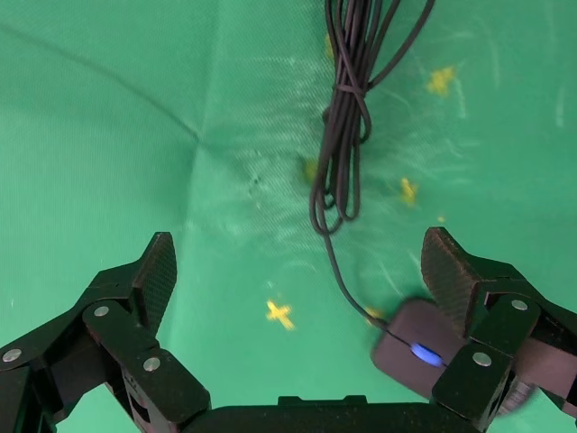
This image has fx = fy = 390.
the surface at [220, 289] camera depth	0.216 metres
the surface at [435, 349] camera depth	0.236 metres
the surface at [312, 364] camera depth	0.242 metres
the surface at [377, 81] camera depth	0.173 metres
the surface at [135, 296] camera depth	0.109 metres
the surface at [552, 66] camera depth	0.204 metres
